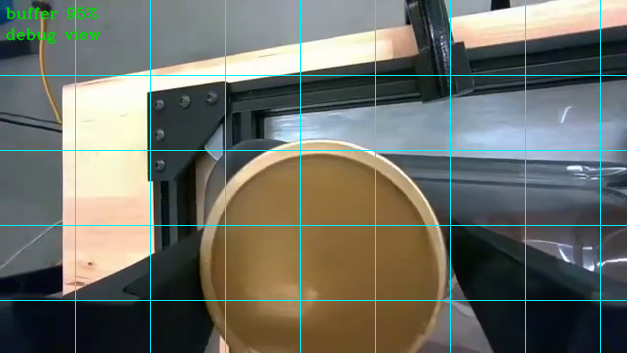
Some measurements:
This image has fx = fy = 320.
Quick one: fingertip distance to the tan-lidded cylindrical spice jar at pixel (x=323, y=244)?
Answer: Looks like 2.7 cm.
